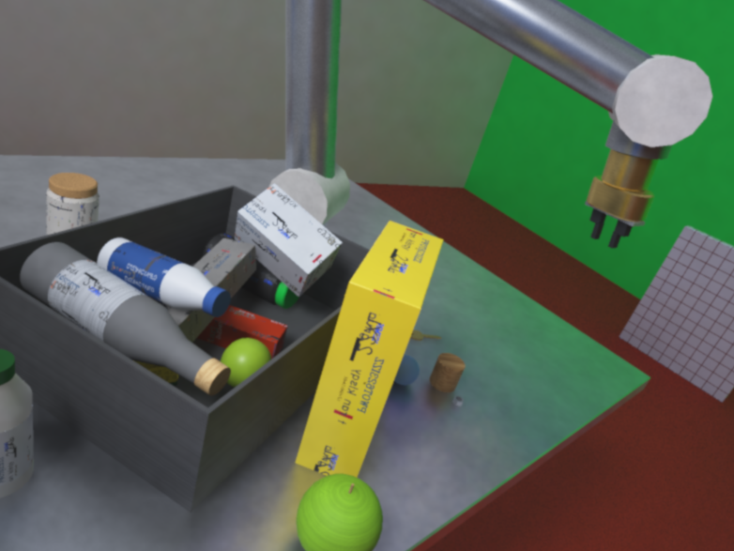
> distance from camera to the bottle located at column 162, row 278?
56.8cm
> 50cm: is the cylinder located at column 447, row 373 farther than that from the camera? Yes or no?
Yes
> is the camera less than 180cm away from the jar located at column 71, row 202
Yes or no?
Yes
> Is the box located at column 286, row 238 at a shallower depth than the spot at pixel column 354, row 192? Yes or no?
Yes
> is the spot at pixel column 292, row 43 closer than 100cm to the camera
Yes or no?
Yes
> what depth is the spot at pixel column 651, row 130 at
68.1cm
